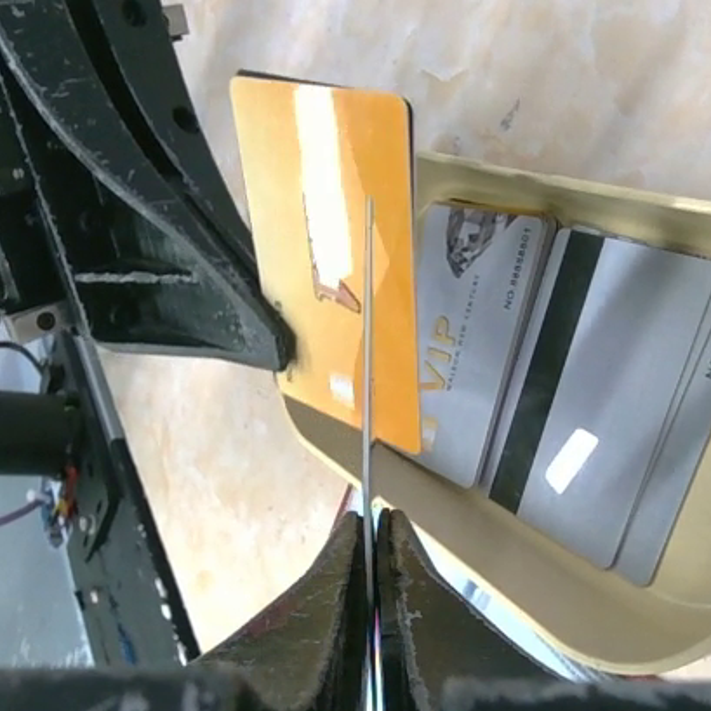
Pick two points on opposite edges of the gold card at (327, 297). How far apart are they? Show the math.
Real size ≈ 8.1 cm
Edge pixels: (321, 85), (331, 415)
Apparent size = sqrt((331 - 321)^2 + (415 - 85)^2) = 330 px
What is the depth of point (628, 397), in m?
0.201
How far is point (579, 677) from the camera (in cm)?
20.6
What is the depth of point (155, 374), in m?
0.476
